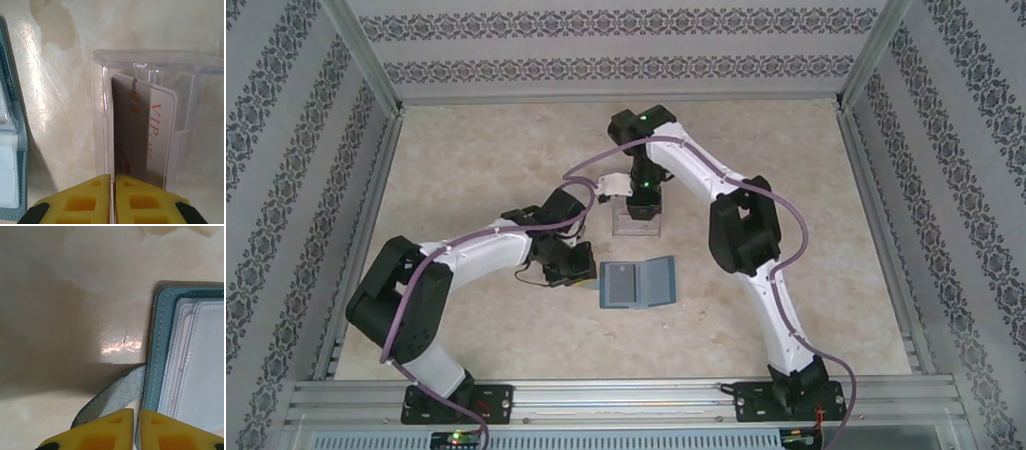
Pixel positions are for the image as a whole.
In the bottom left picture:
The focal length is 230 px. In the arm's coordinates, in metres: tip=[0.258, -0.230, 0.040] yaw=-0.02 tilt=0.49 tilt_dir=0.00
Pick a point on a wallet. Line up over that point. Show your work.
Wallet: pixel (153, 364)
Spot straight below the gripper: (113, 385)
Offset right in the picture ≈ 0.021 m
Offset up in the picture ≈ 0.008 m
Picture right, in the arm's axes = (cos(yaw), sin(yaw)) = (cos(-0.02), sin(-0.02)) = (1.000, -0.020)
Picture up, in the arm's axes = (-sin(yaw), cos(yaw)) = (0.020, 1.000)
Move = offset right · picture right + offset up · picture up = 0.021 · (1.000, -0.020) + 0.008 · (0.020, 1.000) = (0.021, 0.008) m
Target = tip + move = (0.258, -0.230) + (0.021, 0.008) = (0.279, -0.222) m
Length of the move = √(0.021² + 0.008²) = 0.022 m
Lined up before the move (within 0.02 m)? 0.022 ≥ 0.02, so no
